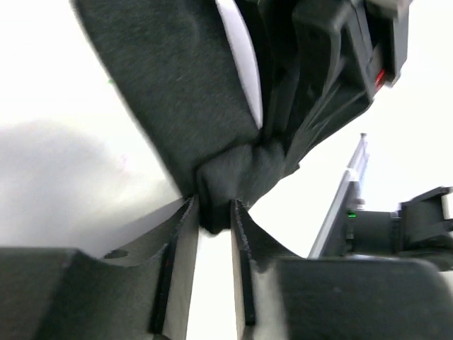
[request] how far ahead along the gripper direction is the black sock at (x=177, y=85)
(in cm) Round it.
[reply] about 5 centimeters
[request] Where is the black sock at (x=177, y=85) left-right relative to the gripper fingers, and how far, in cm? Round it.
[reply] 2 centimeters to the left
